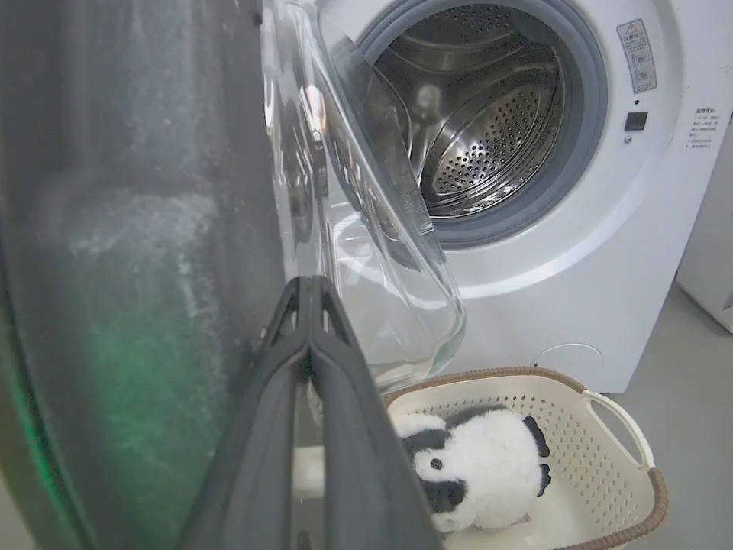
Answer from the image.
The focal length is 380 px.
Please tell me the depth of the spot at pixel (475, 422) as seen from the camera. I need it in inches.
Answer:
Around 20.8 inches.
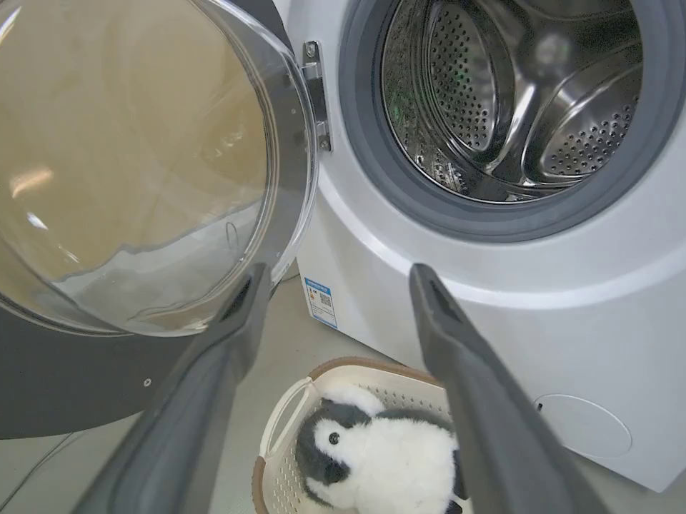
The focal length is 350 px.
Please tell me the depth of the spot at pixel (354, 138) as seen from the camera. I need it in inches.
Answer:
Around 18.4 inches.
